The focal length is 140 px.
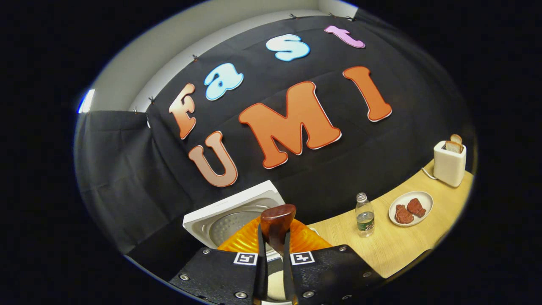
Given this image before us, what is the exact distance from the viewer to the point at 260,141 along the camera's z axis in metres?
0.562

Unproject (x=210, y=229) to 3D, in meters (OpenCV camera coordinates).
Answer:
(-0.123, 0.167, 0.209)

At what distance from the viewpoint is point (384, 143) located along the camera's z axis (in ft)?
1.426

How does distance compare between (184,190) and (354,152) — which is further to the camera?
(184,190)

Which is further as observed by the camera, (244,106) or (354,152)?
(244,106)

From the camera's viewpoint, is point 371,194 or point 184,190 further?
point 184,190

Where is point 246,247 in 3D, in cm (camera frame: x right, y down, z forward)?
(-1.9, 7.4, 7.5)

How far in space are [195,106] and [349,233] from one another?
1002mm

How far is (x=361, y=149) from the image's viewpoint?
47.0 cm

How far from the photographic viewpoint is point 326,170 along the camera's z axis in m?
0.524

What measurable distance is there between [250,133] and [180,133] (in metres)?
0.502

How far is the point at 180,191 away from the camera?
0.809 meters

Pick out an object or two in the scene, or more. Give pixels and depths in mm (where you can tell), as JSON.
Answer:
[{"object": "dark handle", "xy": [276, 224], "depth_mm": 91}, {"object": "water bottle", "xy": [365, 215]}, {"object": "white toaster", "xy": [449, 164]}, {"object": "plate", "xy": [410, 202]}]

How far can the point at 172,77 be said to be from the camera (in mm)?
621

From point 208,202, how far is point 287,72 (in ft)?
3.047

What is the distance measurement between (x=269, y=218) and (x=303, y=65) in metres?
0.622

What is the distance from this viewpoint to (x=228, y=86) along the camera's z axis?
1.791 feet

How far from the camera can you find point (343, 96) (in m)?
0.446
